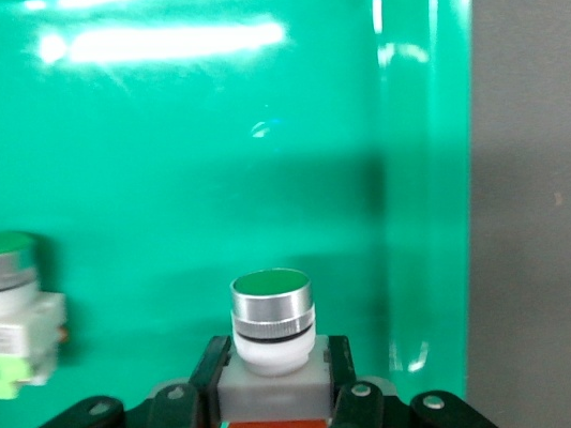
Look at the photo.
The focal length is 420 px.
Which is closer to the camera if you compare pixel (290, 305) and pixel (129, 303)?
Pixel (290, 305) is the nearer one.
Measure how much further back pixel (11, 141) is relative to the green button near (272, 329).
Approximately 4.2 centimetres.
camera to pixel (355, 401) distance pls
The camera is 11.0 centimetres from pixel (355, 401).
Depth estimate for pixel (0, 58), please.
Estimated at 16.6 centimetres.
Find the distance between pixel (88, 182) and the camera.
Close to 17.8 centimetres.
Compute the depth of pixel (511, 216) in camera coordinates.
Approximately 18.2 centimetres.
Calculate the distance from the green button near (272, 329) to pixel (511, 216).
Close to 12.3 centimetres.
